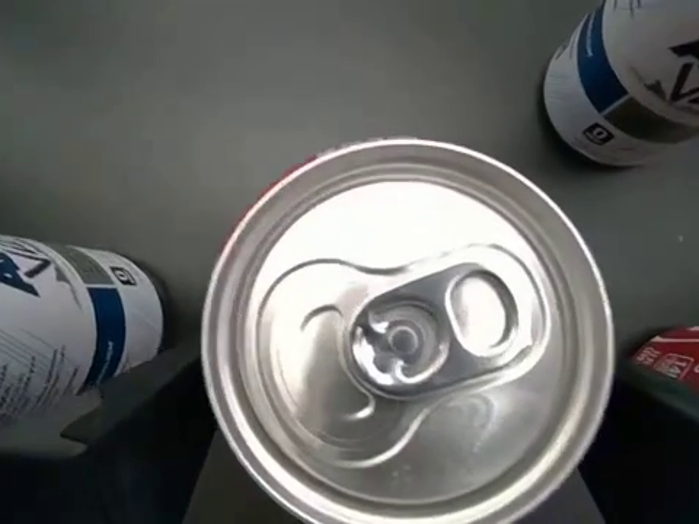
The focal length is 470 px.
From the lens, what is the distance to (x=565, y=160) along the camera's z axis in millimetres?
189

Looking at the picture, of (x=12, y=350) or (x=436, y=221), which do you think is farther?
(x=12, y=350)

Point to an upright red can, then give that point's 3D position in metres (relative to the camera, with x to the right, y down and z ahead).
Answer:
(405, 335), at (0.008, 0.011, 0.072)

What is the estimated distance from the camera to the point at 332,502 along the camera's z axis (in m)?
0.069

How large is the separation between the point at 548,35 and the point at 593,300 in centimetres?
16.1

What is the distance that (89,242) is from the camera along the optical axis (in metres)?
0.191

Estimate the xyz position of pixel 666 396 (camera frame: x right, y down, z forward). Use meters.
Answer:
(0.049, 0.021, 0.073)

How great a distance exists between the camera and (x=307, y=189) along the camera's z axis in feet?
0.248

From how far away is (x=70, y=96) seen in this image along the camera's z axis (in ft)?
0.638

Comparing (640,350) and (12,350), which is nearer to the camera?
(12,350)

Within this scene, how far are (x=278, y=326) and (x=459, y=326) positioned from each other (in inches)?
1.10

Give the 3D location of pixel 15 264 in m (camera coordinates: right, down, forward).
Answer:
(-0.082, 0.001, 0.113)

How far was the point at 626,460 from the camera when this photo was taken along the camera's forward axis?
0.262ft

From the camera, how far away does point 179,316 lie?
189 mm

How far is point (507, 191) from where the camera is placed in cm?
7.5

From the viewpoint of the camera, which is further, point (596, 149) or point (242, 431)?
point (596, 149)

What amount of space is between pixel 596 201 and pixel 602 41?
0.223ft

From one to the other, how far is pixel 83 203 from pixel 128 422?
157 mm
